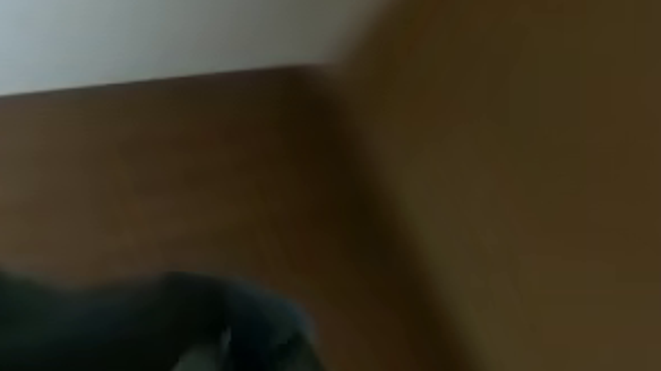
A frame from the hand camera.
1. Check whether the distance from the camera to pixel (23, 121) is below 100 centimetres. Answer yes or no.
Yes
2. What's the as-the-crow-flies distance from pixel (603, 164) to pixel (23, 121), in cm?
Approximately 44.1 centimetres
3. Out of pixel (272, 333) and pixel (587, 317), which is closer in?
Pixel (272, 333)
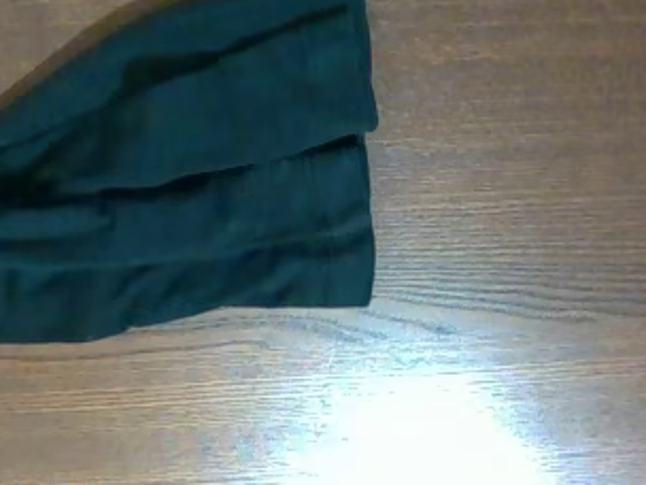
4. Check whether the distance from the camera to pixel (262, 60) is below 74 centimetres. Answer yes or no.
Yes
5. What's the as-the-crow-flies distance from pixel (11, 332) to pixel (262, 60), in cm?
Approximately 17.3 centimetres
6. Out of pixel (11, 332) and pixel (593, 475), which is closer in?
Pixel (11, 332)
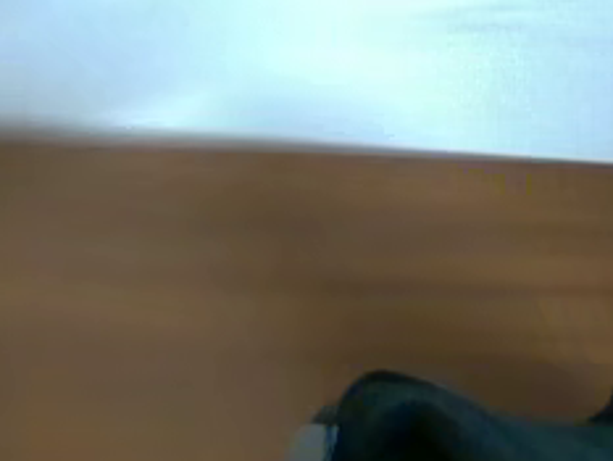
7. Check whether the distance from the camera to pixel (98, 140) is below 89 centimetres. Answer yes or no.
Yes
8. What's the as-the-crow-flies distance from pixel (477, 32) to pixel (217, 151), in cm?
Approximately 20.6 centimetres
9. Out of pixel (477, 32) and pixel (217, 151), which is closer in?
Pixel (477, 32)
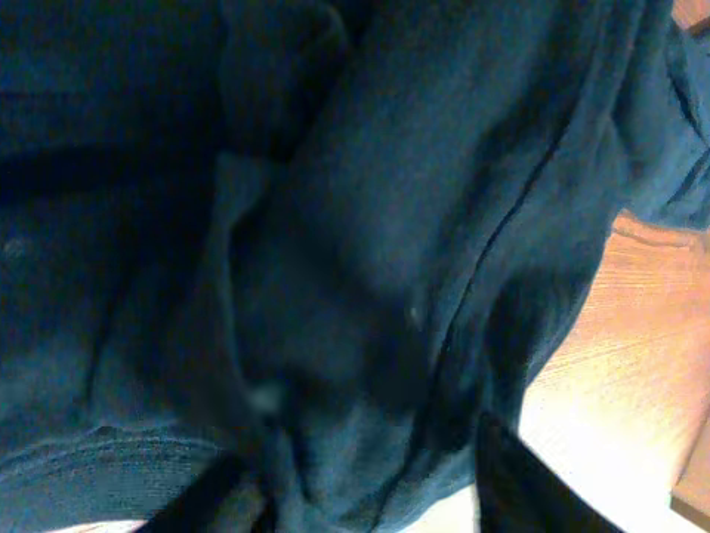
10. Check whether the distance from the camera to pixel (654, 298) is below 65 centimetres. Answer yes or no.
Yes
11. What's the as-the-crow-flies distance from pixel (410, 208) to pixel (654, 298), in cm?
Approximately 30.3 centimetres
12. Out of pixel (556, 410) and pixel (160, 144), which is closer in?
Pixel (160, 144)
